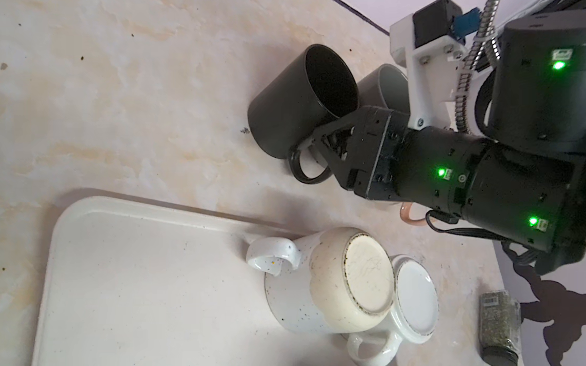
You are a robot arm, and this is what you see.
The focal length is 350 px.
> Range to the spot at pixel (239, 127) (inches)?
Approx. 15.8 in.
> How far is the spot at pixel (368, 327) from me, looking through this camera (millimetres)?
Approx. 306 mm.
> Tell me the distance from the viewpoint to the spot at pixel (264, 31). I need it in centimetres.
Approx. 48.4 cm.
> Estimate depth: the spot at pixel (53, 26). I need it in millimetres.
Approx. 291 mm.
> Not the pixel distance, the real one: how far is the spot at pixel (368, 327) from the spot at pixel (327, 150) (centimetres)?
Approx. 15.2 cm.
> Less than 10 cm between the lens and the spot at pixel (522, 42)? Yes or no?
No.
